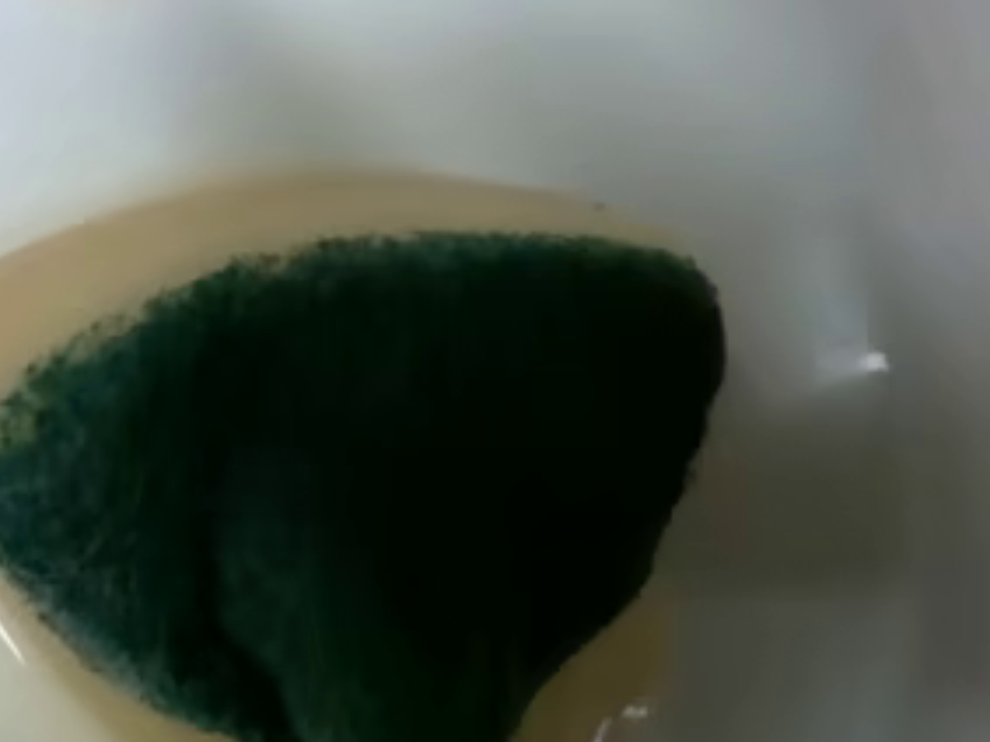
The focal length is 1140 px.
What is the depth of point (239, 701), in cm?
8.4
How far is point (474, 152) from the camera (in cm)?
10.1
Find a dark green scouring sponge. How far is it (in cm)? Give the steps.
Position in the image: (316, 491)
Endpoints: (150, 297), (610, 616)
Size in pixels = sqrt((610 - 150)^2 + (616 - 297)^2) = 560 px
Physical size: about 4.2 cm
Distance from the camera = focal length * physical size / size in pixels = 1140 * 4.2 / 560 = 8.6 cm
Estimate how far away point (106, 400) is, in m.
0.08
